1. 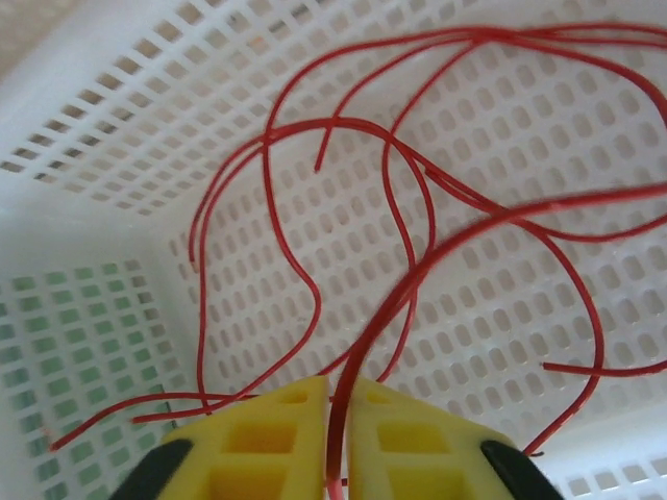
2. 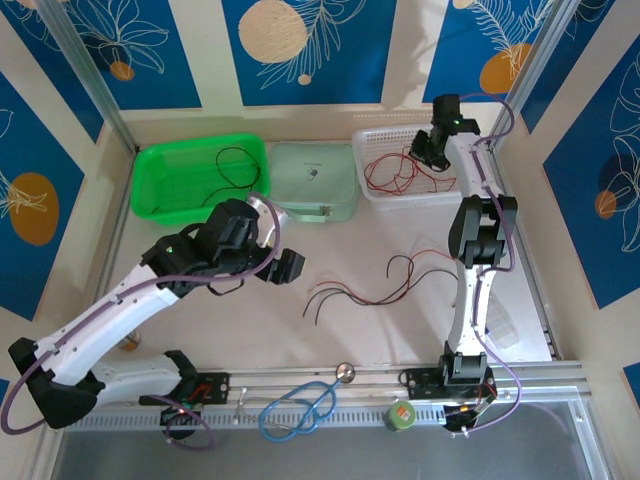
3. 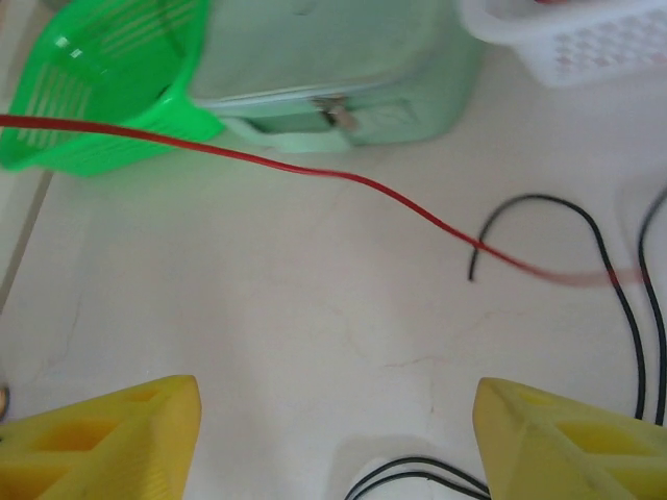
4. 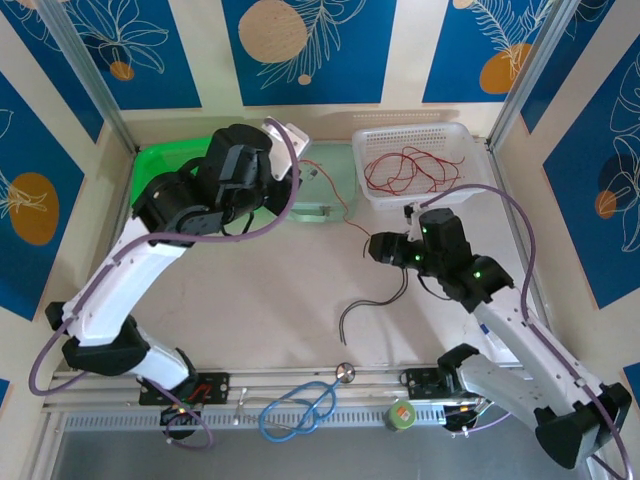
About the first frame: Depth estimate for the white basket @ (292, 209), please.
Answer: 8.6 inches
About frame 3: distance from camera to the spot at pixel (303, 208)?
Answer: 15.3 inches
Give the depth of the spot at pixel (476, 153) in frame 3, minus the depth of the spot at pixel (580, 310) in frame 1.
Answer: 5.8 inches
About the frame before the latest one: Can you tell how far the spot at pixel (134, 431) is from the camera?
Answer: 2.6 inches
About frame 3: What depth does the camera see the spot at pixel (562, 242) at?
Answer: 10.7 inches
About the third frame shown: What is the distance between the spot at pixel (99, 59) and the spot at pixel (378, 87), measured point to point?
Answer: 22.3 inches
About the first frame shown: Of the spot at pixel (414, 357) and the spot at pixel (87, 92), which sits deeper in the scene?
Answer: The spot at pixel (414, 357)
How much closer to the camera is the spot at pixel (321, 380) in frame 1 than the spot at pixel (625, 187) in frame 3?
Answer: 6.9 inches
